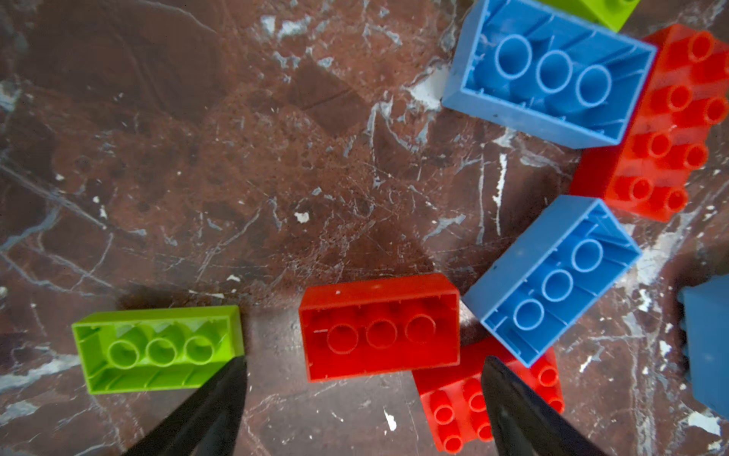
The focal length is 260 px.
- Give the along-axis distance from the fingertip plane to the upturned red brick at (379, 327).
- 19 mm.
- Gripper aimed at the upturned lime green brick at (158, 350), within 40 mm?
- No.
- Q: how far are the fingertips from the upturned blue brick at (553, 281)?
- 89 mm.
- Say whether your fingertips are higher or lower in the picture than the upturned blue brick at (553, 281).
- Lower.
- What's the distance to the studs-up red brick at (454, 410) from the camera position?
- 119 mm.
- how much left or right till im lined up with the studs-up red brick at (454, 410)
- Right by 44 mm.
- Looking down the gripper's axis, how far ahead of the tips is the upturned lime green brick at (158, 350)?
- 19 mm.
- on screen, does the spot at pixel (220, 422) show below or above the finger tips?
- Below.
